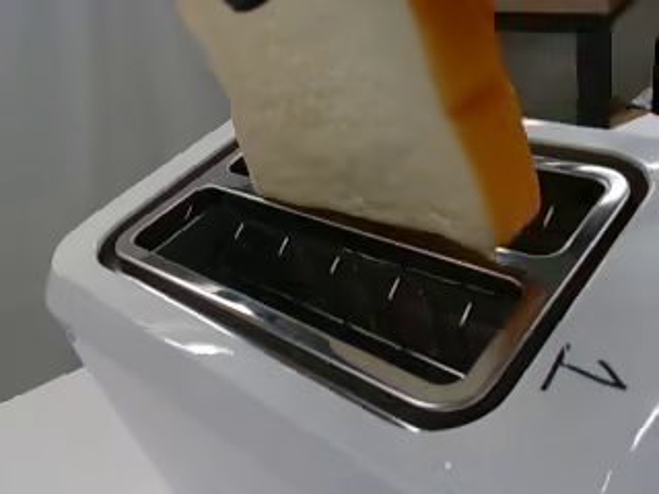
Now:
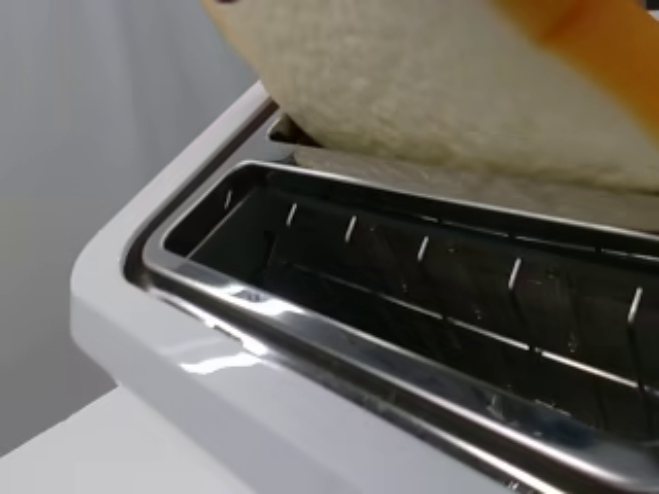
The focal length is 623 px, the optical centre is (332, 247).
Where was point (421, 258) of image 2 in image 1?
[332, 272]
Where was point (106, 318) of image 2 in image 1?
[81, 290]
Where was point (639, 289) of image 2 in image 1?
[469, 303]
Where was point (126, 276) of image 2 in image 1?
[100, 261]
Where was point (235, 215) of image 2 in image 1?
[194, 225]
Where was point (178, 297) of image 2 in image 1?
[141, 281]
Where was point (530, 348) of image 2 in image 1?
[403, 349]
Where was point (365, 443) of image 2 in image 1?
[271, 382]
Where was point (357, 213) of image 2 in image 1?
[289, 234]
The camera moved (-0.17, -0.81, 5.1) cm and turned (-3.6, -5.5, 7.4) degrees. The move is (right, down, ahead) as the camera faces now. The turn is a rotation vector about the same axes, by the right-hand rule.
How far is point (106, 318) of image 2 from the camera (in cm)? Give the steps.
In image 1: (81, 290)
Lens distortion: small
With the camera's turn undone = (81, 290) rotated by (3.6, 5.5, -7.4) degrees = (154, 277)
Shift in x = 154 - 106 = 48 px
Pixels from centre = 154 - 332 = -178 px
Depth = (focal length × move right - pixels from centre × move ahead) / shift = (623 × (-0.17) - (-178) × 5.1) / 48 = (-105.91 - (-907.8)) / 48 = 801.89 / 48 = 16.7 cm
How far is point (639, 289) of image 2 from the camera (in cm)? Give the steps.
In image 1: (469, 303)
Lens distortion: small
With the camera's turn undone = (469, 303) rotated by (3.6, 5.5, -7.4) degrees = (536, 242)
Shift in x = 536 - 639 = -103 px
Pixels from centre = 536 - 332 = 204 px
Depth = (focal length × move right - pixels from centre × move ahead) / shift = (623 × (-0.17) - 204 × 5.1) / (-103) = (-105.91 - 1040.4) / (-103) = -1146.31 / (-103) = 11.1 cm
